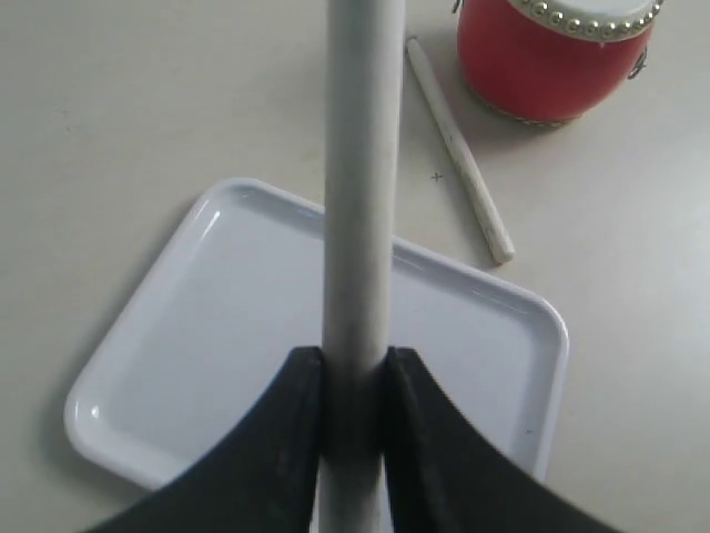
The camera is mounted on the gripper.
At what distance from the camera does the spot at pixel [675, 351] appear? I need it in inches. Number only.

14.4

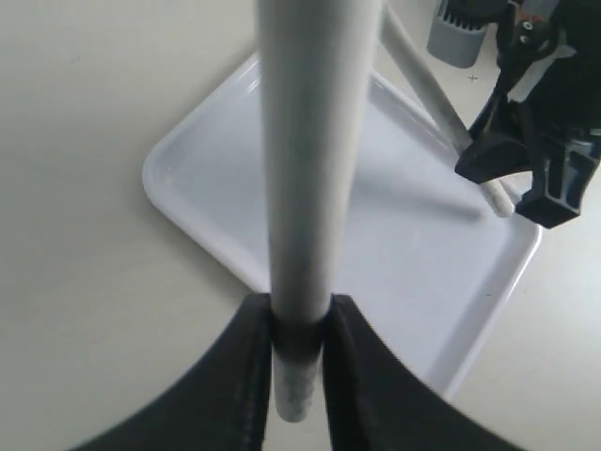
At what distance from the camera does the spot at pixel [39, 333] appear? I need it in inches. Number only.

11.2

